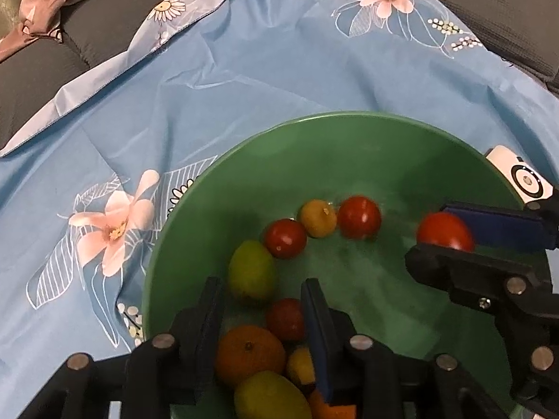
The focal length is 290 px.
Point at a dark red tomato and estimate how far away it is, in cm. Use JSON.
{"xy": [284, 238], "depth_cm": 19.1}
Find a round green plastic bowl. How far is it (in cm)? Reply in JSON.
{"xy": [408, 165], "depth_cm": 17.2}
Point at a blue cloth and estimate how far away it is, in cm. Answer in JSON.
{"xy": [22, 271], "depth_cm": 23.7}
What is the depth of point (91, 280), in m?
0.195
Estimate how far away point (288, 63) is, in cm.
36.5
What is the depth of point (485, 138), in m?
0.243
